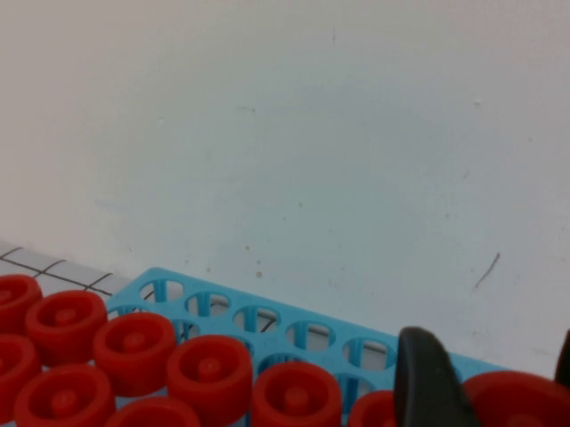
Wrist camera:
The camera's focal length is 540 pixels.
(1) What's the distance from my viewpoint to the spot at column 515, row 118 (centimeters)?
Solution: 24.5 cm
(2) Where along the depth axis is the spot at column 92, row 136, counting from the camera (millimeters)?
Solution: 355 mm
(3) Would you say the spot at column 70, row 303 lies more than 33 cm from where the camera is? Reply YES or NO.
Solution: NO
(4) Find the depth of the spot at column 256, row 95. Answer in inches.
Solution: 11.5 in
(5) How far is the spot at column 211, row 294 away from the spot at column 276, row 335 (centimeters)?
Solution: 5.7 cm
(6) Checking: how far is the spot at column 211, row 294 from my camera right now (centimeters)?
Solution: 31.5 cm
